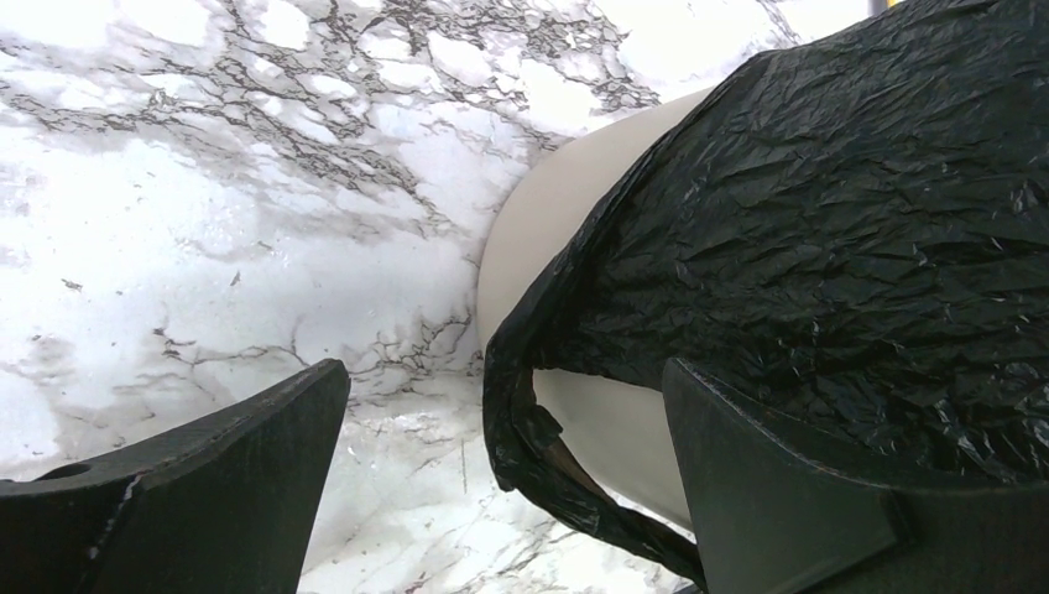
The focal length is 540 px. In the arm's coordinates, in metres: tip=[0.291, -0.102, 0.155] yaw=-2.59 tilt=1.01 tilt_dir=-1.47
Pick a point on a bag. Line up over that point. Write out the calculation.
Bag: pixel (810, 250)
Where the gripper would land: (346, 339)
Offset right in the picture ≈ 0.034 m
Offset up in the picture ≈ 0.031 m
Picture right, in the arm's axes = (cos(yaw), sin(yaw)) = (cos(-2.59), sin(-2.59)) = (-0.852, -0.524)
Picture up, in the arm's axes = (-sin(yaw), cos(yaw)) = (0.524, -0.852)
Move = offset right × picture right + offset up × picture up = 0.034 × (-0.852, -0.524) + 0.031 × (0.524, -0.852) = (-0.013, -0.044) m
New position = tip + move = (0.291, -0.102) + (-0.013, -0.044) = (0.278, -0.146) m
Distance to move = √((-0.013)² + (-0.044)²) = 0.046 m
Lined up before moving (within 0.02 m)? 0.046 ≥ 0.02, so no
